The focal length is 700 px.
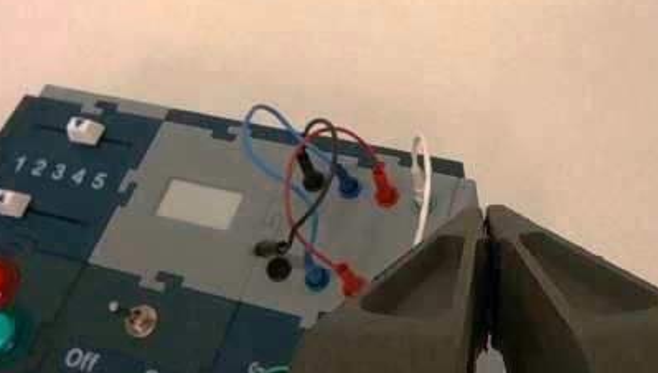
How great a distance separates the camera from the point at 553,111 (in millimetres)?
503

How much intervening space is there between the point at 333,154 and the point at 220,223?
84 millimetres

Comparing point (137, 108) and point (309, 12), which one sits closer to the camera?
point (137, 108)

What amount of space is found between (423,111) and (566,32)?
13.4 cm

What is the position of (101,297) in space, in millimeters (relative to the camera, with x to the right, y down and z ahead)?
(-123, 60, 425)

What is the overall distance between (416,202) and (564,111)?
173 mm

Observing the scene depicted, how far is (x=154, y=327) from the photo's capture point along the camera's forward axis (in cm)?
40.8

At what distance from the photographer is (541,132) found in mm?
497

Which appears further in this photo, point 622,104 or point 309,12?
point 309,12

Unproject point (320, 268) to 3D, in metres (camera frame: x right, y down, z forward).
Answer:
(-0.003, 0.044, 0.396)

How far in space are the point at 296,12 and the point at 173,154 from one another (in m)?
0.209

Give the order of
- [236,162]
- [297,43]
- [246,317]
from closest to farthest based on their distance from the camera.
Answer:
[246,317] → [236,162] → [297,43]

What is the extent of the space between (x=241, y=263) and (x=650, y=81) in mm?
322

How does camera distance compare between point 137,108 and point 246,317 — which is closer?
point 246,317

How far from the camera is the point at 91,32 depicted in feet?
2.137

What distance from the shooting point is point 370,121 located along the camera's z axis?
0.538 meters

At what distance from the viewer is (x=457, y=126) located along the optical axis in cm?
51.7

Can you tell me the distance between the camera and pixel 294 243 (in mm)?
410

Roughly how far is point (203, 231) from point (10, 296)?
11.2 cm

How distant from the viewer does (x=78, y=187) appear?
18.26 inches

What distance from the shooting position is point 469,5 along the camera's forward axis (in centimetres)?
56.6

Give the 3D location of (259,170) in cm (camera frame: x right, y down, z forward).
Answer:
(-4.0, -1.1, 43.9)

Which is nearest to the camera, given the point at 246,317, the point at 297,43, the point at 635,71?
the point at 246,317
